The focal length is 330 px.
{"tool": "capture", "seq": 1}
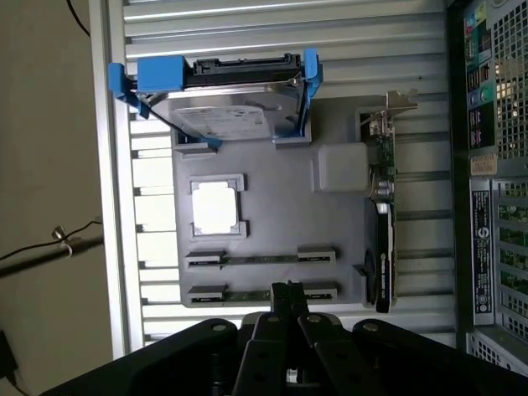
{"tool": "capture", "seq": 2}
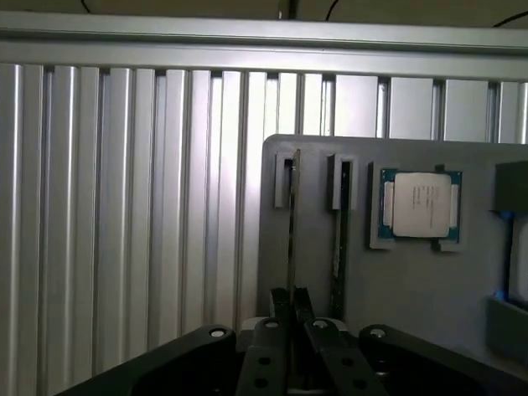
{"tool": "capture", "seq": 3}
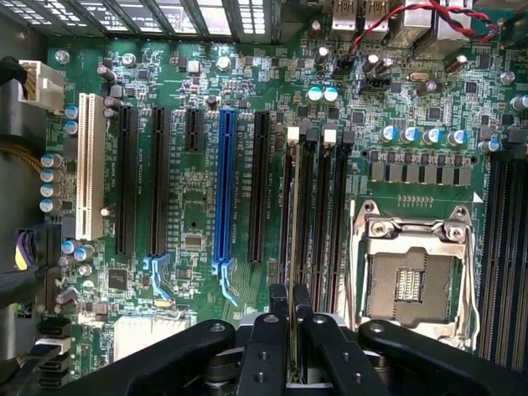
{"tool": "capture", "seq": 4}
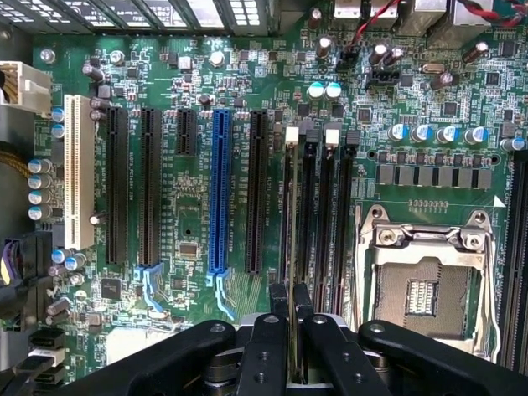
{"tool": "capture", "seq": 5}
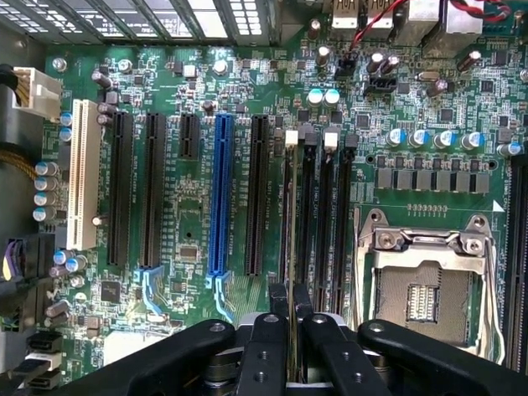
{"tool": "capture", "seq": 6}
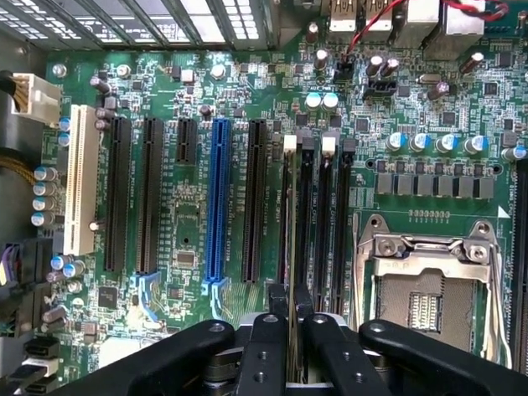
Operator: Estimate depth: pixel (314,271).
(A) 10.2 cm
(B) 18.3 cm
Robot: B
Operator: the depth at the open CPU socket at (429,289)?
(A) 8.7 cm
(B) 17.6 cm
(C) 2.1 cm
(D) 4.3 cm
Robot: B
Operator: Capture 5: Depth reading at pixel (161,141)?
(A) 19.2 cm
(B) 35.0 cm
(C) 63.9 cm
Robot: A
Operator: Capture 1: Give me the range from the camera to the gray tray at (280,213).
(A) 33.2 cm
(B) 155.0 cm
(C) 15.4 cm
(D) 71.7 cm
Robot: A
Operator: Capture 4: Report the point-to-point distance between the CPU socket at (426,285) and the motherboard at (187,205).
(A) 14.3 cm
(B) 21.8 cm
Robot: A
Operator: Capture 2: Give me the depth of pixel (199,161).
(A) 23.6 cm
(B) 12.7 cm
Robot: A
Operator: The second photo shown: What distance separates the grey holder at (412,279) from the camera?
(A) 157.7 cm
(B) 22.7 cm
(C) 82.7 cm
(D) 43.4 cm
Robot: B
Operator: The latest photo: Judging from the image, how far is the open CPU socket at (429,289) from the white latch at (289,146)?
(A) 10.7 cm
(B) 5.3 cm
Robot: A
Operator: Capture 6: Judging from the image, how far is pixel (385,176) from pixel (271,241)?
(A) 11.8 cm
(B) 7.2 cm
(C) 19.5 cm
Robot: B
